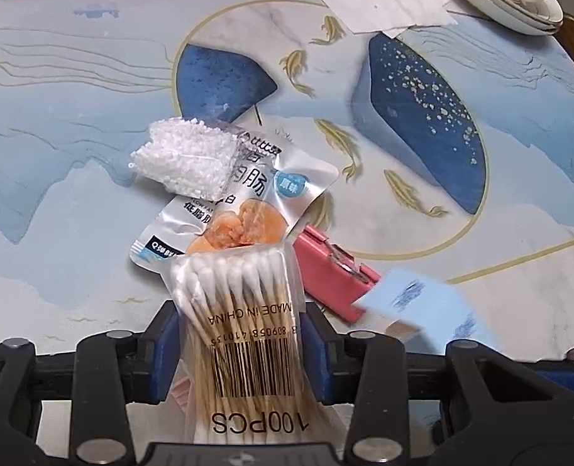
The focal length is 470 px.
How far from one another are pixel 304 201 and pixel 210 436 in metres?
0.142

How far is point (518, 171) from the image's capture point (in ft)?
1.187

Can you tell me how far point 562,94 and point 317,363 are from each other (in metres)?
0.518

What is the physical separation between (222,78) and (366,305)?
197 millimetres

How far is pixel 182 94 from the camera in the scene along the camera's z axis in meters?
0.286

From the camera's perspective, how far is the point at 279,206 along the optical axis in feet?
0.833

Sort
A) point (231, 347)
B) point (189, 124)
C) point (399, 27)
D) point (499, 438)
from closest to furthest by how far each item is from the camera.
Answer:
1. point (499, 438)
2. point (231, 347)
3. point (189, 124)
4. point (399, 27)

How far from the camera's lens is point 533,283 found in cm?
30.5

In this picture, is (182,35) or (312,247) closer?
(312,247)

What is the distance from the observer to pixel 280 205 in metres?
0.254

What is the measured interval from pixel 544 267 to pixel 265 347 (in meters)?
0.265

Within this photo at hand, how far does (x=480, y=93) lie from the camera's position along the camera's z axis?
1.314ft

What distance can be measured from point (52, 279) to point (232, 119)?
14.8 cm

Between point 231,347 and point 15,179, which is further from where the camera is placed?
point 15,179

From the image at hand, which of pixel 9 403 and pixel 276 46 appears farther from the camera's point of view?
pixel 276 46

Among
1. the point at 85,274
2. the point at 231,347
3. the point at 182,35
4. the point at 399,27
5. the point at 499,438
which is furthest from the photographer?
the point at 399,27

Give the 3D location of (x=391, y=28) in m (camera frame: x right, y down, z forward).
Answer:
(0.102, -0.188, 0.403)

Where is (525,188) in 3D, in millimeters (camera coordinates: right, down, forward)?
(198, -34, 353)

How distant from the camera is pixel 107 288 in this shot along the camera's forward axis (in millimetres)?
212

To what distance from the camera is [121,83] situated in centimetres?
27.5

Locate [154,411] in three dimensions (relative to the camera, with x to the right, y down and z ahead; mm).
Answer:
(-55, 77, 185)

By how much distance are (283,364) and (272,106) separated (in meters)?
0.205

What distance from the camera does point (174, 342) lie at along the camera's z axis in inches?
5.08
